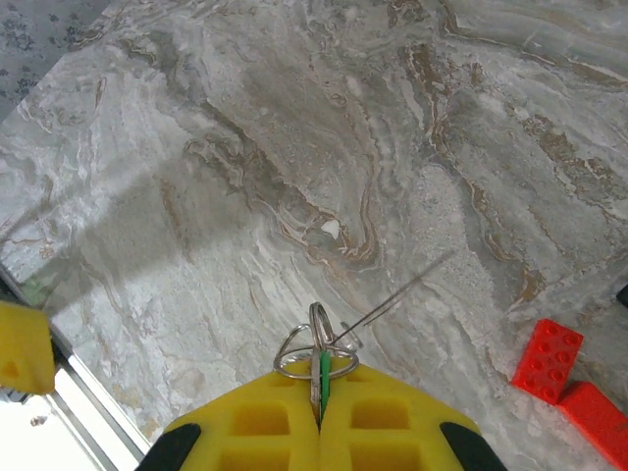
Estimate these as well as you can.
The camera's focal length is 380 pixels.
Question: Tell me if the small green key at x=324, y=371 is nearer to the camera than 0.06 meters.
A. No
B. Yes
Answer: A

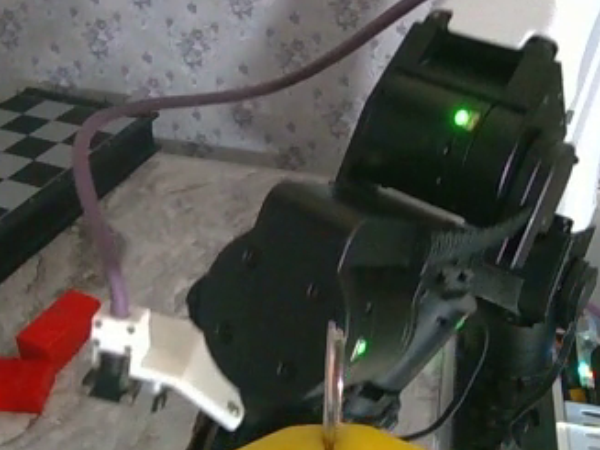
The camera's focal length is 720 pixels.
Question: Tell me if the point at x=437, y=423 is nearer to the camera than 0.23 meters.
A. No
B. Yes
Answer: A

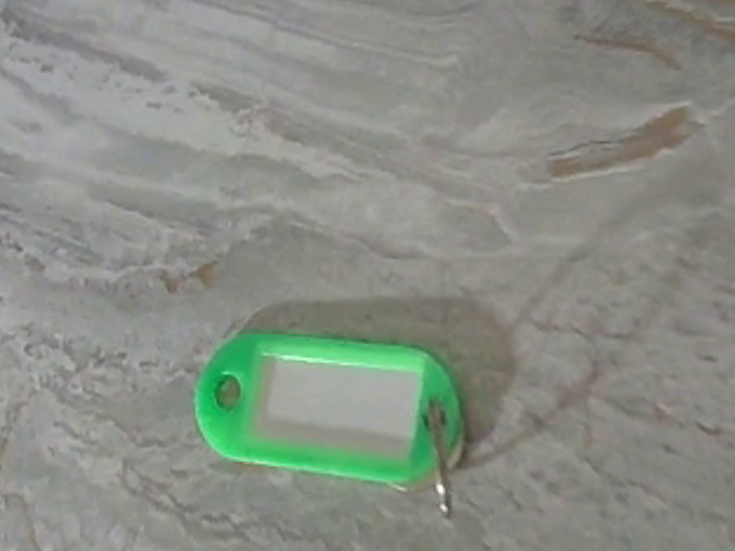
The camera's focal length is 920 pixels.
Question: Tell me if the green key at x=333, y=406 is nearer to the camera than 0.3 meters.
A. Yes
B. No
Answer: A

